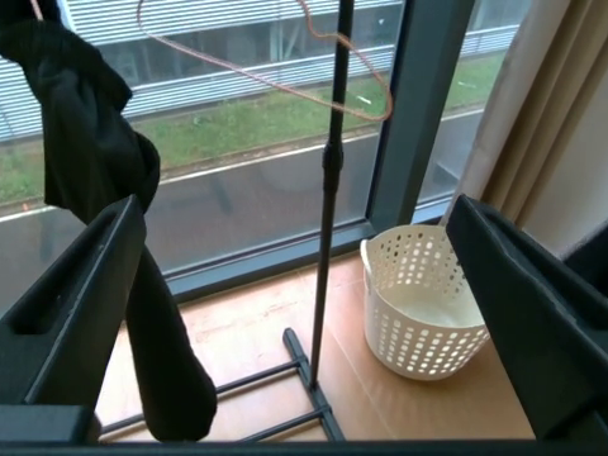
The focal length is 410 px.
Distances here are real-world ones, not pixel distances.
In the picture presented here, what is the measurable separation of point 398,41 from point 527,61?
299 millimetres

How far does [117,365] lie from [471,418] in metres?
0.956

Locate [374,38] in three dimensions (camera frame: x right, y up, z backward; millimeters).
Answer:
(167, 454, -998)

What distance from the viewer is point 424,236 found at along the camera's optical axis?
1.141 metres

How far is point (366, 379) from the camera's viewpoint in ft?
3.646

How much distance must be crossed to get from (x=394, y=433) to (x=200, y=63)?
3.286 feet

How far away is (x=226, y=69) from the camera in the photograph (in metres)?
0.917

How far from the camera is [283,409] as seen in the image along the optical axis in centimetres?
106.0

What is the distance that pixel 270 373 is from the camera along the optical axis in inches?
43.47

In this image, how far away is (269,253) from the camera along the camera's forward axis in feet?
4.357

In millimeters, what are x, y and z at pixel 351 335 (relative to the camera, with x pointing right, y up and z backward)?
(133, -304, -1184)

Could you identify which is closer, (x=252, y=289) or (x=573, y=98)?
(x=573, y=98)

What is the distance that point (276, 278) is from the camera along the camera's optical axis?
131.9 cm

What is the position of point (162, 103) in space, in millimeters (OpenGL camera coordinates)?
(-320, 283, -906)

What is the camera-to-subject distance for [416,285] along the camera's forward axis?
117.6 centimetres

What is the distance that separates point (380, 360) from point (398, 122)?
64.9cm

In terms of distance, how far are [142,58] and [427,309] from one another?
976 mm

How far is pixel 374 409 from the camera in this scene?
106.7 cm

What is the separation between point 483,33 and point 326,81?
0.403 meters
